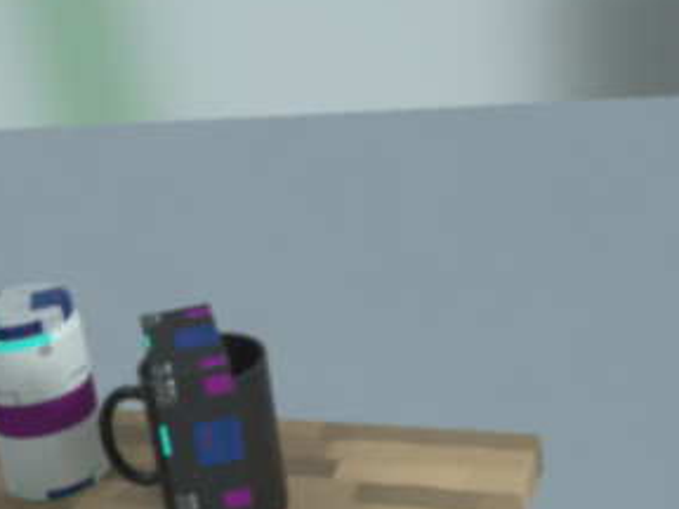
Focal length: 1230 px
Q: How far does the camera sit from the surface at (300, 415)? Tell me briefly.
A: Somewhere near 281.8cm.
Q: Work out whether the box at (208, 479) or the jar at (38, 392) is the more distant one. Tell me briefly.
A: It's the jar.
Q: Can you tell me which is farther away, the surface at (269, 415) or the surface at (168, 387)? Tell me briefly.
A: The surface at (269, 415) lies farther out.
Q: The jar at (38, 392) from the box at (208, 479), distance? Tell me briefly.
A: Somewhere around 23.3cm.
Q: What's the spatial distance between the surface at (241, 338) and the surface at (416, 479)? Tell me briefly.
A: About 15.6cm apart.
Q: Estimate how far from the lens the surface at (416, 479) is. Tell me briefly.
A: I'd estimate 85.5cm.
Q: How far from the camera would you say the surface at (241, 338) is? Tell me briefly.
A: It's 83.5cm away.
